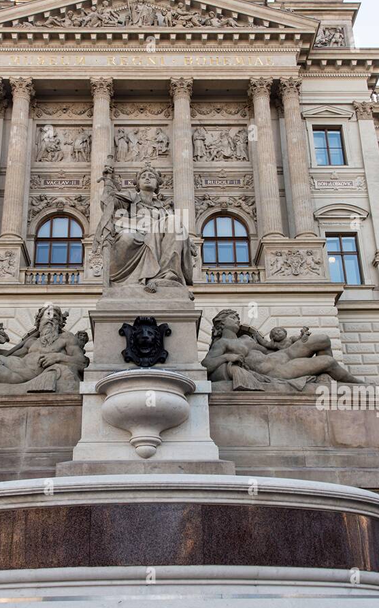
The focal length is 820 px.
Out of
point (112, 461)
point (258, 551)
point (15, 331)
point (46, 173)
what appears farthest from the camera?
point (46, 173)

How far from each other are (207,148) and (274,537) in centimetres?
2860

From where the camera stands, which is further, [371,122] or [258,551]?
[371,122]

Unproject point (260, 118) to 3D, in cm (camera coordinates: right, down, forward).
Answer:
(301, -788, 3457)

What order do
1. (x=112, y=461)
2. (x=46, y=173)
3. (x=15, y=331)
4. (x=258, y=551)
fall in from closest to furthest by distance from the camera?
(x=258, y=551) → (x=112, y=461) → (x=15, y=331) → (x=46, y=173)

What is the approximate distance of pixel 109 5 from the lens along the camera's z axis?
118ft

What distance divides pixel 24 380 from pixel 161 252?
2693 mm

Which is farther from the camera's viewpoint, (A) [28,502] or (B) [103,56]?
(B) [103,56]

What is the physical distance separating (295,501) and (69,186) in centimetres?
2740

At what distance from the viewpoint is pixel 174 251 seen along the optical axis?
38.7ft

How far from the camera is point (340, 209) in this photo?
34.6 m

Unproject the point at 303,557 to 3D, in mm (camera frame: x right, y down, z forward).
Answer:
(1141, 2538, 8459)

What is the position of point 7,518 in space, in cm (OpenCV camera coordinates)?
(-184, 216, 834)

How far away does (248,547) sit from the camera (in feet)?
27.0

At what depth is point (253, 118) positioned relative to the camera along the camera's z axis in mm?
35709

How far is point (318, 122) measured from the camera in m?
36.5

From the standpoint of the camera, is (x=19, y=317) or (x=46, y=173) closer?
(x=19, y=317)

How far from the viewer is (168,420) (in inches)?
394

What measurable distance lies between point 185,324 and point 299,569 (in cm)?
373

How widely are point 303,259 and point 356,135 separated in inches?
334

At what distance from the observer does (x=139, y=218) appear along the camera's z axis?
1187 cm

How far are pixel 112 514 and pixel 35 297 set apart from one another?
2188 centimetres

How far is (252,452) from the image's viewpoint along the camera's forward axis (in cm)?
1099
